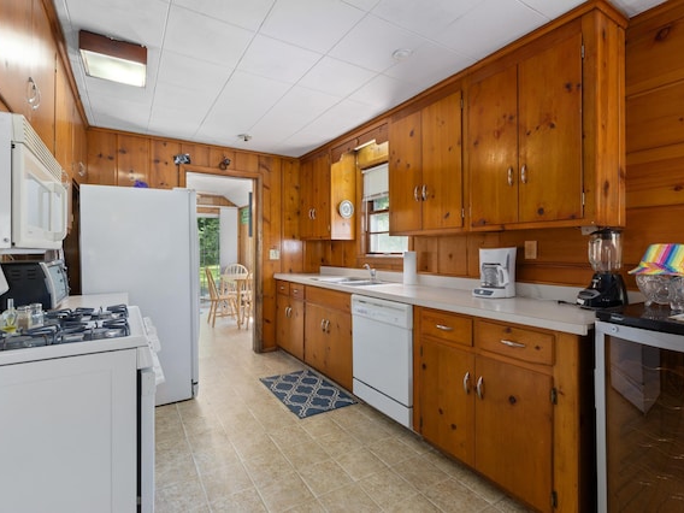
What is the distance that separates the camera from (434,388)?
2104 mm

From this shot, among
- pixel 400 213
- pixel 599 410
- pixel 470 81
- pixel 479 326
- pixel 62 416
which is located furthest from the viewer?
pixel 400 213

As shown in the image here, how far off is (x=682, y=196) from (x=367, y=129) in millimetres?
2331

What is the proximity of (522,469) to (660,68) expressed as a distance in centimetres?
203

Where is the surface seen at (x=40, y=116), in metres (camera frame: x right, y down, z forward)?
(-1.36, -0.63, 1.54)

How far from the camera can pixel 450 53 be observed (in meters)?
2.16

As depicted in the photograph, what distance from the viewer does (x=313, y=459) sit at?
2.07 m

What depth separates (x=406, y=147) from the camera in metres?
2.82

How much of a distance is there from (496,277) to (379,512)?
4.62 feet

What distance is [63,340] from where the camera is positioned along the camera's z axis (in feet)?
3.68

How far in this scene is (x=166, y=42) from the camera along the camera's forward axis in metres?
1.99

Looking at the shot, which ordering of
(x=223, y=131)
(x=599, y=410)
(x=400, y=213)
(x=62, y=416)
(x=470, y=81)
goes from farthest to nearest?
(x=223, y=131) → (x=400, y=213) → (x=470, y=81) → (x=599, y=410) → (x=62, y=416)

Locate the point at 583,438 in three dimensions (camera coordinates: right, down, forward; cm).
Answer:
(99, 75, 148)

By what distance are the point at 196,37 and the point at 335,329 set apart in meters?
2.31

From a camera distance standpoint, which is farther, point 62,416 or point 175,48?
point 175,48

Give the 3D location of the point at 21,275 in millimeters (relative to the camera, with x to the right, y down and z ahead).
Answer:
(-1618, 94, 1725)

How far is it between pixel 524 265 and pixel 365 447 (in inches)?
60.1

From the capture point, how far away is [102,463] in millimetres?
1138

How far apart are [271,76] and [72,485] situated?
94.2 inches

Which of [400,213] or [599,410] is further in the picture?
[400,213]

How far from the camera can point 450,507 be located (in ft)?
5.55

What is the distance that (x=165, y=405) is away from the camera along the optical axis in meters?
2.80

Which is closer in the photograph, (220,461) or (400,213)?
(220,461)
